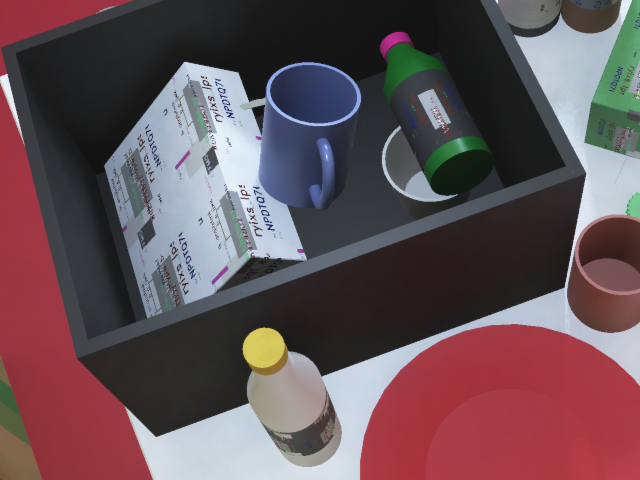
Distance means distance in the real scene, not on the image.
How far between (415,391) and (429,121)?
239 mm

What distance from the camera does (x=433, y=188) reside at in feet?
3.07

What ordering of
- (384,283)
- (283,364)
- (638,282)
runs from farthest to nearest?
1. (638,282)
2. (384,283)
3. (283,364)

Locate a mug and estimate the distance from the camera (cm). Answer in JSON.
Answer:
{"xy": [306, 144], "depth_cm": 86.8}

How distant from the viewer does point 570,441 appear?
3.071 feet

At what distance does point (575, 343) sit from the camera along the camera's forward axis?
95.8cm

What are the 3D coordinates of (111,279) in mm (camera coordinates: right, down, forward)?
(-190, 36, 988)

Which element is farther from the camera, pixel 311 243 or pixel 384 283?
pixel 311 243

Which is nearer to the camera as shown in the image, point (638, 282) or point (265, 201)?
point (265, 201)

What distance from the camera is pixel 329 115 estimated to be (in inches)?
36.86

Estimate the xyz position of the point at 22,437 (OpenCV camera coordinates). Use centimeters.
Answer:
(-44.9, 29.8, 163.5)

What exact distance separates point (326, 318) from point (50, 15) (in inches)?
52.51

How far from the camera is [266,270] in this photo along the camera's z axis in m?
0.91

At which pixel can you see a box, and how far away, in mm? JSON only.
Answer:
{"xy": [198, 194], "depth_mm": 942}

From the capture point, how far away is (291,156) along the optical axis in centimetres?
88.2

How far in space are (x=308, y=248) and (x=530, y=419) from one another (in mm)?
265

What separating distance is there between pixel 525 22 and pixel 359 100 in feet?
1.00

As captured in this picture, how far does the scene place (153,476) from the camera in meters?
0.97

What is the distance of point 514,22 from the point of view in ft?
3.64
